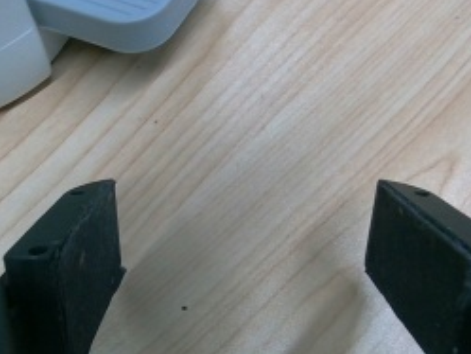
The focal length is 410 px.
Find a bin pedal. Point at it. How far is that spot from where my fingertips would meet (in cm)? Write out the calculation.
Where the fingertips would meet: at (254, 243), depth ≈ 11.2 cm
Bin pedal: at (112, 17), depth ≈ 10.5 cm
Ahead = object depth − fingertip depth = 10.5 − 11.2 = -0.7 cm
Right of the fingertips ≈ -3.7 cm
Down from the fingertips ≈ -5.8 cm
Distance = √(ahead² + right² + down²) = √((-0.7)² + (-3.7)² + (-5.8)²) = 6.9 cm
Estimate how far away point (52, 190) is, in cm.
11.9
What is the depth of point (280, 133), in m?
0.13
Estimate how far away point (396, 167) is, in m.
0.12
